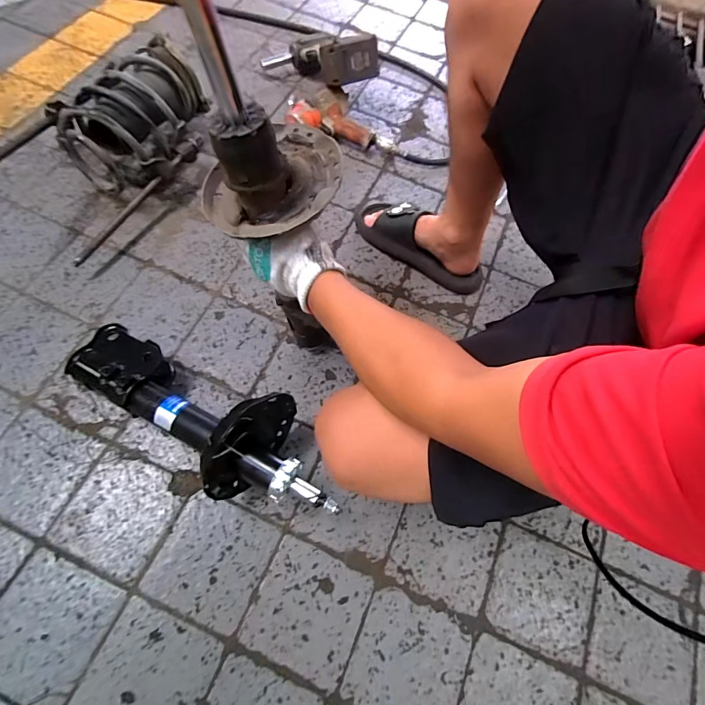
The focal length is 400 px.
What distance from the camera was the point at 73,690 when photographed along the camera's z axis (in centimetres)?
51.4

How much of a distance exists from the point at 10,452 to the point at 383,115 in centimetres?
104.0

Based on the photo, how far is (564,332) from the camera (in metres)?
0.41

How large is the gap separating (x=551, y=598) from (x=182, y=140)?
1.05 m

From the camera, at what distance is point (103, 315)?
73.8 centimetres

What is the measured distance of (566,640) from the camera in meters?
0.59

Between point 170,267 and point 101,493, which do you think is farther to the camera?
point 170,267

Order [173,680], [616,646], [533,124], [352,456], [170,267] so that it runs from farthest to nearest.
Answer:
[170,267]
[616,646]
[173,680]
[533,124]
[352,456]

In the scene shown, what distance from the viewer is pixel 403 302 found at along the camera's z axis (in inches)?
31.31

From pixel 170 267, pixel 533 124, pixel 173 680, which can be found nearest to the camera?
pixel 533 124

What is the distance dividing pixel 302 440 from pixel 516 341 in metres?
0.39

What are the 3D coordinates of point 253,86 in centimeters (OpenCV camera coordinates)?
(-25.2, -67.9, 103.3)

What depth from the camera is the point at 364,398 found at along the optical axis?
0.43 m

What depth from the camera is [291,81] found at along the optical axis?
104.7cm

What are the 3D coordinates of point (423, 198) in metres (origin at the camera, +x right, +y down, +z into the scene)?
(0.161, -0.349, 0.916)

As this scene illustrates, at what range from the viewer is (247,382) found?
2.308 feet

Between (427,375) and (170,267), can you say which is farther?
(170,267)

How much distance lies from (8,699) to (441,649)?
56.2cm

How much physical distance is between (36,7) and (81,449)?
1.33 metres

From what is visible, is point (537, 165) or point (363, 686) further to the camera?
point (363, 686)

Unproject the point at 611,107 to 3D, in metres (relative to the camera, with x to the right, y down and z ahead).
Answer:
(0.269, -0.255, 0.421)

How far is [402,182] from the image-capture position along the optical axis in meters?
0.93

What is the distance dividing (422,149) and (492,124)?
0.56 meters
